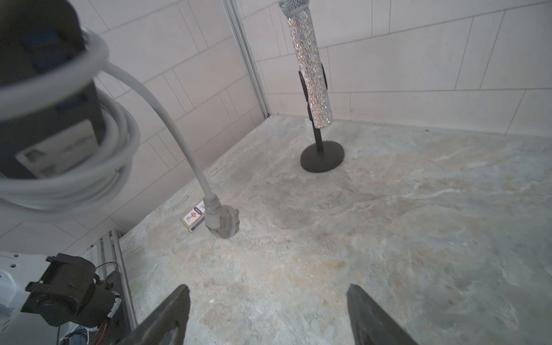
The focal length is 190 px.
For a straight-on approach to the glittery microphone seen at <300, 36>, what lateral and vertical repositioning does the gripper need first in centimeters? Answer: right by 5.0, up by 14.7
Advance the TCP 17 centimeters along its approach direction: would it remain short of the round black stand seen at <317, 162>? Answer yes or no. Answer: Yes
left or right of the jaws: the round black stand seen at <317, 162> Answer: right
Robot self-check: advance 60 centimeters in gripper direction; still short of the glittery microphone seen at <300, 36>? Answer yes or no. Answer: No
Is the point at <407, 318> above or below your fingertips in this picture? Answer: Below
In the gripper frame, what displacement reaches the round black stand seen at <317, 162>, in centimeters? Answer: right by 12.3, down by 9.4, forward by 40.8
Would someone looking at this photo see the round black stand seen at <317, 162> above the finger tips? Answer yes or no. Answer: Yes
